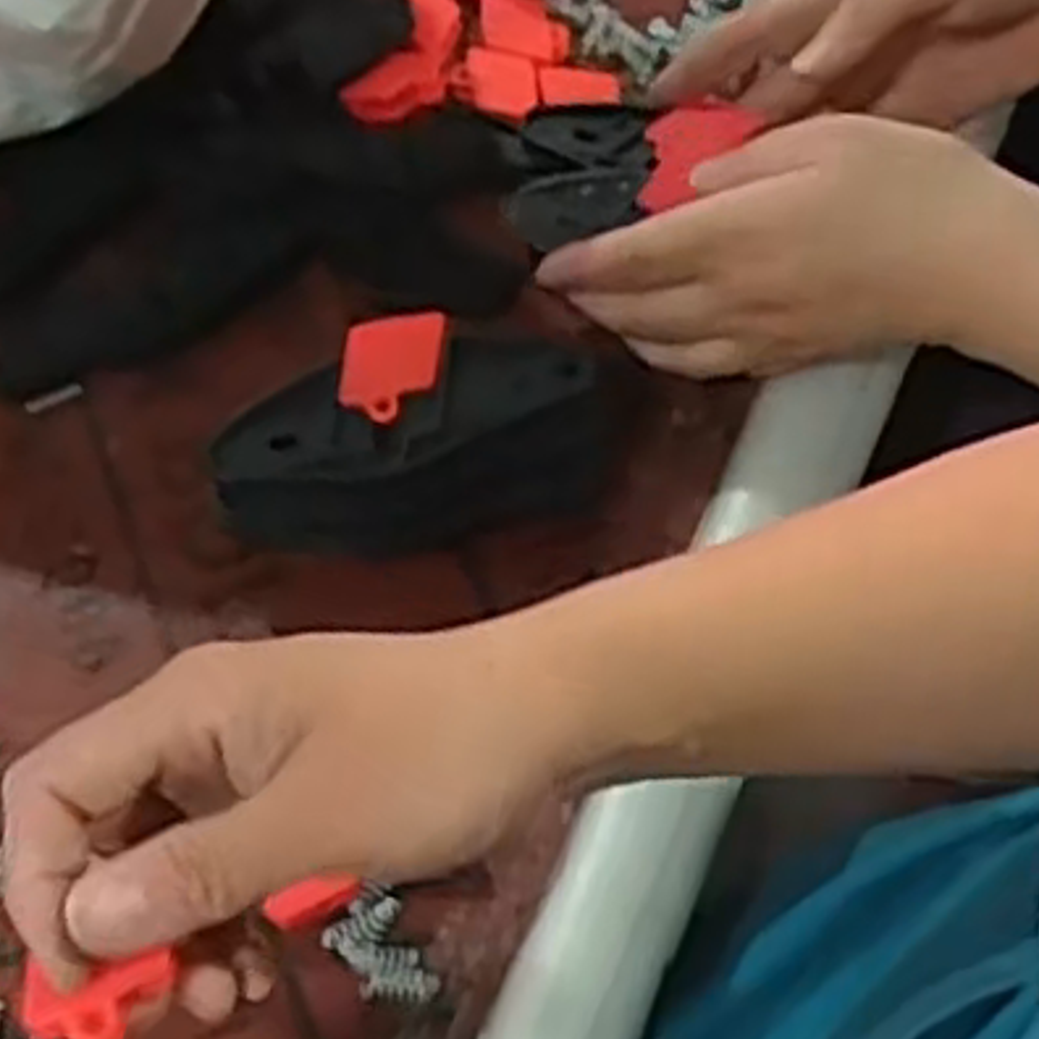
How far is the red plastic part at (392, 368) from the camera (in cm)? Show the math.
Endpoints: (391, 316), (391, 424)
True size ≈ 3.5 cm
Apparent size = 424 − 316 = 108 px
Focal length ≈ 1550 px
Depth = focal length × true size ÷ apparent size = 1550 × 3.5 ÷ 108 = 50.2 cm
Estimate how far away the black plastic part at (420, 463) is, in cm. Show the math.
Endpoints: (217, 500), (618, 401)
True size ≈ 13.7 cm
Apparent size = √((618 − 217)² + (500 − 401)²) = 413 px
Depth = focal length × true size ÷ apparent size = 1550 × 13.7 ÷ 413 = 51.4 cm
